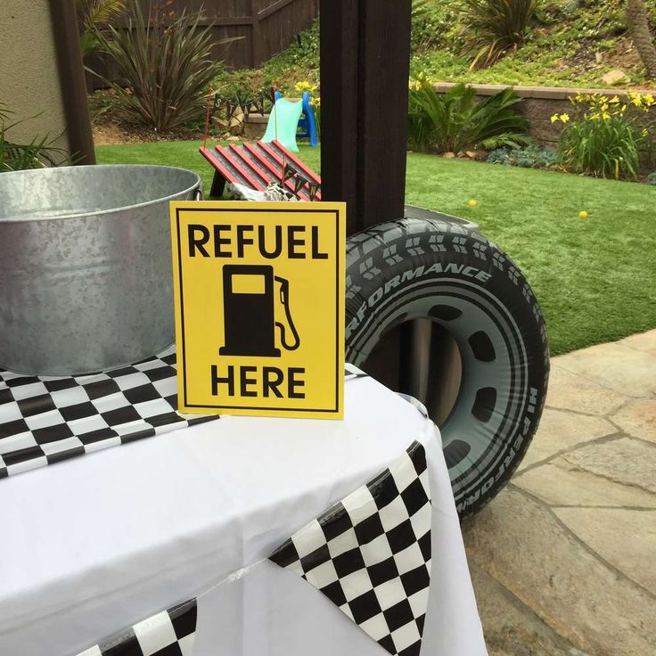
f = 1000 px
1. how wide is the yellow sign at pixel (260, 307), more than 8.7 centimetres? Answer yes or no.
Yes
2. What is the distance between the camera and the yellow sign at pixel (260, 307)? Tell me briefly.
Approximately 117.6 centimetres.
